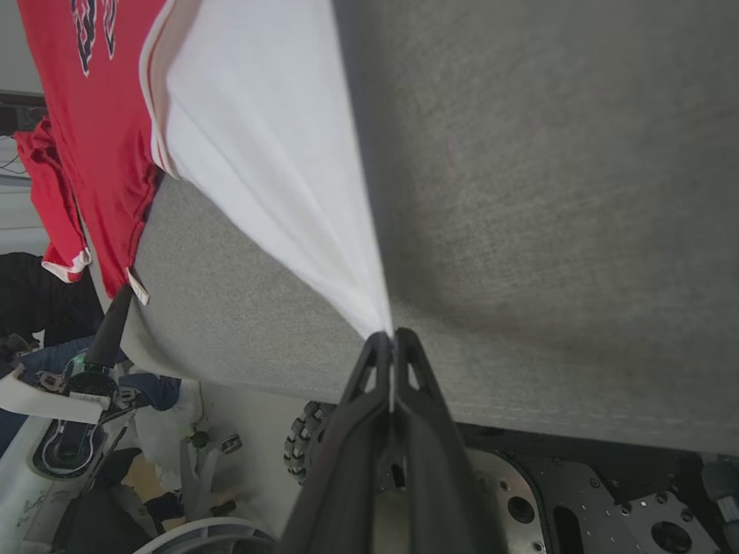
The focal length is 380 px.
The real-world distance between the spot at <671, 143> and the white sleeve at <263, 151> is approximately twelve centimetres.
The camera sees the white sleeve at <263, 151> at a depth of fourteen centimetres.
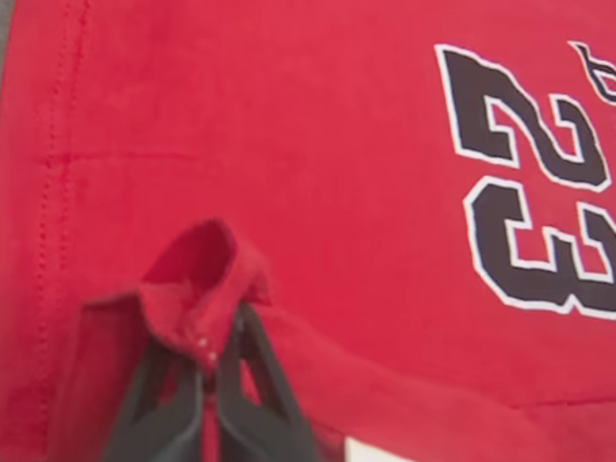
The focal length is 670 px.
The real-world distance between the spot at <318, 302> and the spot at <603, 283> is approximately eleven centimetres.
The camera sees the spot at <318, 302> at a depth of seventeen centimetres.
